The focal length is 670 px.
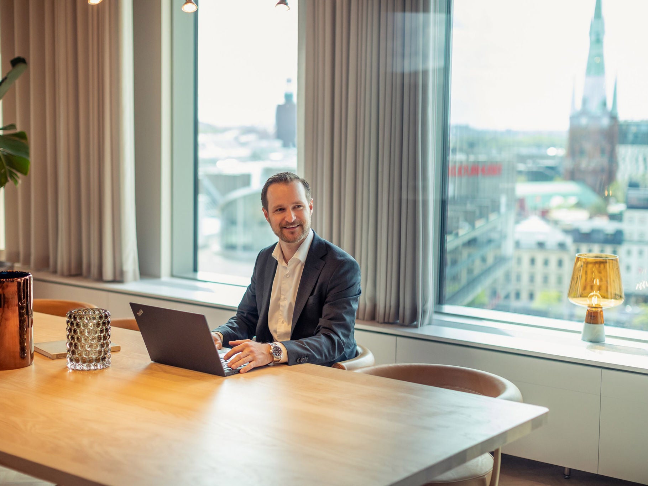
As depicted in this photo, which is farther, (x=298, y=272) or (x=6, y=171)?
(x=6, y=171)

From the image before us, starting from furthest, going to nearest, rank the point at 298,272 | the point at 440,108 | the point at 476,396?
1. the point at 440,108
2. the point at 298,272
3. the point at 476,396

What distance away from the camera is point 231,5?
14.6ft

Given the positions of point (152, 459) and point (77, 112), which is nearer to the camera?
point (152, 459)

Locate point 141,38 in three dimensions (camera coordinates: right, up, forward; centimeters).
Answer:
(-121, 135, 442)

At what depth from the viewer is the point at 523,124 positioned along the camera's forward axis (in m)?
3.36

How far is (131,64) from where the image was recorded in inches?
169

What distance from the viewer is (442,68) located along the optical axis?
137 inches

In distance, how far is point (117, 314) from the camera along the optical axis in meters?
4.31

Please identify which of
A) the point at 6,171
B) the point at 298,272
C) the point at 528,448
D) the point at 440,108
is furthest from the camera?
the point at 6,171

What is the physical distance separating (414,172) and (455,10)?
0.93 meters

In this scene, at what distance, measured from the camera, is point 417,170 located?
10.6ft

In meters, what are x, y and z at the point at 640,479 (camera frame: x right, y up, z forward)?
(1.28, -0.95, 2.69)

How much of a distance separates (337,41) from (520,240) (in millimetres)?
1380

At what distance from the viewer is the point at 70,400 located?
161 cm

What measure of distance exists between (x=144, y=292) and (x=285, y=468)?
3.09m

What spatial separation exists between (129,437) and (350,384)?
1.99ft

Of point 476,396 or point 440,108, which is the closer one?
point 476,396

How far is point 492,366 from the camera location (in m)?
3.02

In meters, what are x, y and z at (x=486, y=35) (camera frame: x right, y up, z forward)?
(0.84, 1.07, 3.43)

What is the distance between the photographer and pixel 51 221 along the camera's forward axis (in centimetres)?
467

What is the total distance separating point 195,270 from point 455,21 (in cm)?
244

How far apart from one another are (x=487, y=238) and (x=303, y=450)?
2.40 meters
